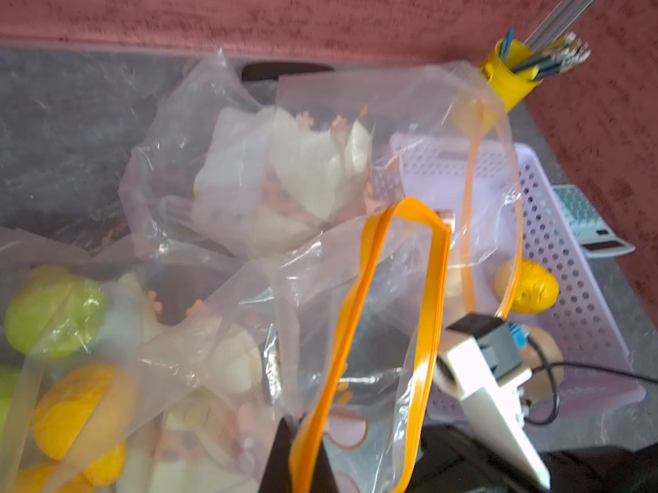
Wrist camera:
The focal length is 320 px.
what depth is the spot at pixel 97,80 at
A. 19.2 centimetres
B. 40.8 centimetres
B.

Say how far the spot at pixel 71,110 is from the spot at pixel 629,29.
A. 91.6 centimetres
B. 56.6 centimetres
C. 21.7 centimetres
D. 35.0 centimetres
A.

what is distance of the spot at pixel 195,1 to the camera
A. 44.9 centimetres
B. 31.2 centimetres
A.

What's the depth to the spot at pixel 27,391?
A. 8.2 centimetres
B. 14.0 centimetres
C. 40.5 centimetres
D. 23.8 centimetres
D.

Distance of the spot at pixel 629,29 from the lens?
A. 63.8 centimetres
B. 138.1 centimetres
A.

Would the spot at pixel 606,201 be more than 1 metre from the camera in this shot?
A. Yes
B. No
B.

